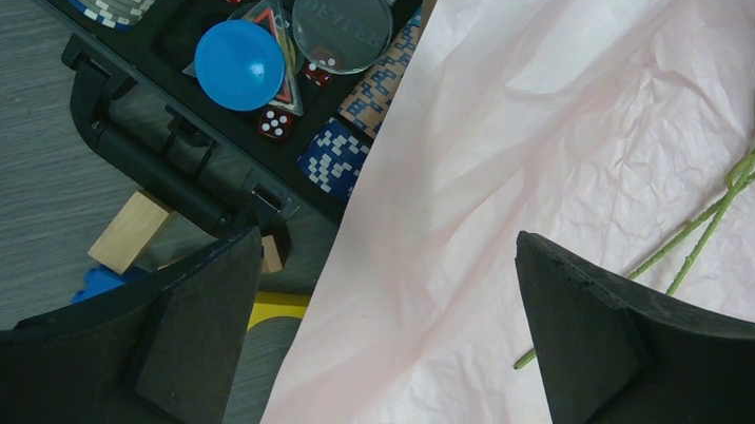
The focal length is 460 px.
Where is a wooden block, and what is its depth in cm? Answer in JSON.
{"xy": [142, 218], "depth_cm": 28.5}
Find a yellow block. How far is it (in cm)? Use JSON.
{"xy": [275, 305], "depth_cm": 30.4}
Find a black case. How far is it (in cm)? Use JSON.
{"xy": [114, 58], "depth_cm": 25.0}
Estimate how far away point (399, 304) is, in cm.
25.6
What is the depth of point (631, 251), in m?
0.369
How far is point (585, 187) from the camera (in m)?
0.352
